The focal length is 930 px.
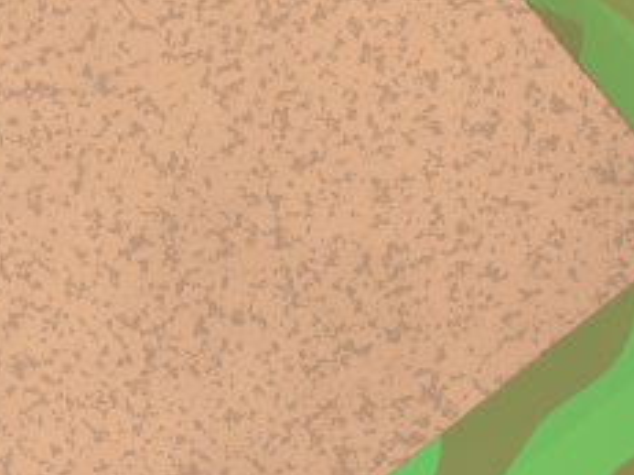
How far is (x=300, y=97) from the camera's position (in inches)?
6.85

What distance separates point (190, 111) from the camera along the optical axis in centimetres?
17.1

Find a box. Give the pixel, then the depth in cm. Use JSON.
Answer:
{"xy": [122, 122], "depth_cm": 17.0}

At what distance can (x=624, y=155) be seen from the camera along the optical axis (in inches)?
7.25

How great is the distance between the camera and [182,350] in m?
0.180

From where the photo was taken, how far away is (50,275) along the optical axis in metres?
0.173

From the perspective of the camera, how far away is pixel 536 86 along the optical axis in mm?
180

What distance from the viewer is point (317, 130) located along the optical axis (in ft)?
0.576

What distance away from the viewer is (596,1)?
234 mm
